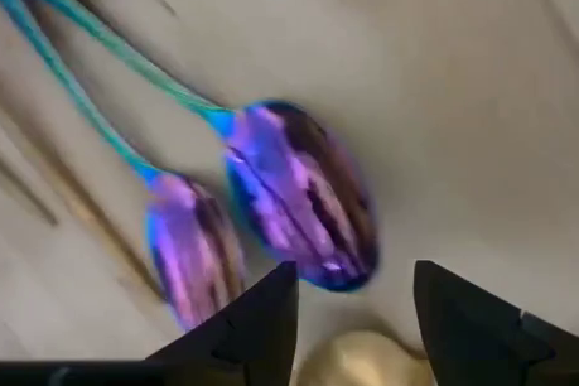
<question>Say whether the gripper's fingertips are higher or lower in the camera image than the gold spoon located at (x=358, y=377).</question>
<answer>Higher</answer>
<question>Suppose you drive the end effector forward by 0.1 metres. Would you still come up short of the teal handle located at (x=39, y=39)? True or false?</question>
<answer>False</answer>
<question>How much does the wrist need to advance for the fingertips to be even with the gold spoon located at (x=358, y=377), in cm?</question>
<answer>1.5 centimetres</answer>
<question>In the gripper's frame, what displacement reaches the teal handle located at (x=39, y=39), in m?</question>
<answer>0.117 metres to the left, 0.060 metres up, 0.066 metres forward</answer>
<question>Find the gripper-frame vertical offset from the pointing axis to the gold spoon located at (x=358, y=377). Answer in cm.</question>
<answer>4.9 centimetres down</answer>
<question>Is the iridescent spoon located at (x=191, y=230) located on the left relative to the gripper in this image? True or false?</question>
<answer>True</answer>
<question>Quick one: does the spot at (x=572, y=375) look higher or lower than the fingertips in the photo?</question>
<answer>Lower</answer>
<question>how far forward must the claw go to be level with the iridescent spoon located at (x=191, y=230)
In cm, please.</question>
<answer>3.0 centimetres</answer>
